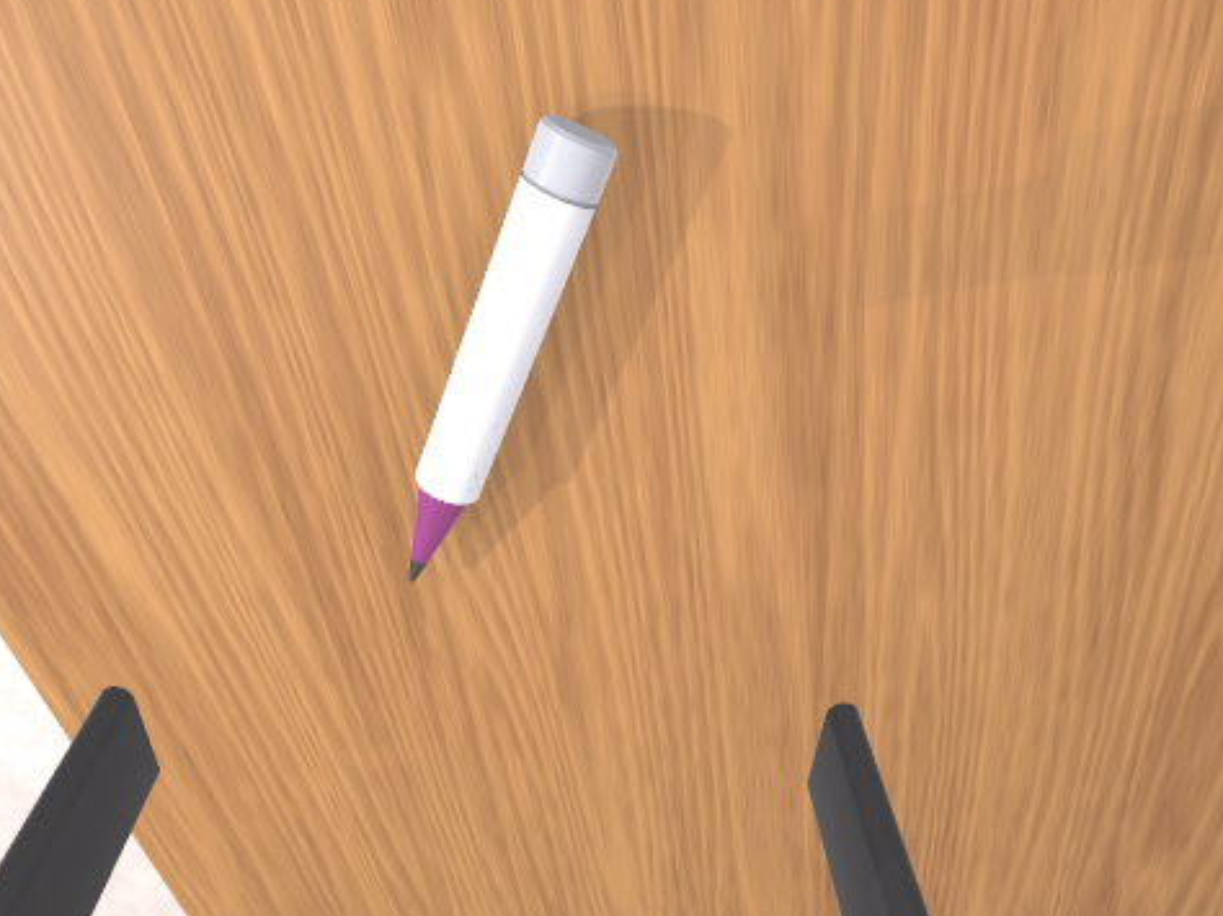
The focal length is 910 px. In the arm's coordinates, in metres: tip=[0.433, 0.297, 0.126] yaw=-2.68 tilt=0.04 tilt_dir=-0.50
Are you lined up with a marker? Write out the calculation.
Marker: pixel (509, 323)
Spot straight below the gripper: (532, 395)
Error right in the image ≈ -0.004 m
Error up in the image ≈ 0.023 m
Image right, in the arm's axes = (cos(yaw), sin(yaw)) = (cos(-2.68), sin(-2.68)) = (-0.895, -0.445)
Image up, in the arm's axes = (-sin(yaw), cos(yaw)) = (0.445, -0.895)
Move = error right · image right + error up · image up = -0.004 · (-0.895, -0.445) + 0.023 · (0.445, -0.895) = (0.014, -0.019) m
Target = tip + move = (0.433, 0.297) + (0.014, -0.019) = (0.447, 0.278) m
Length of the move = √(0.014² + (-0.019)²) = 0.024 m
Lined up (within 0.02 m)? 0.024 ≥ 0.02, so no
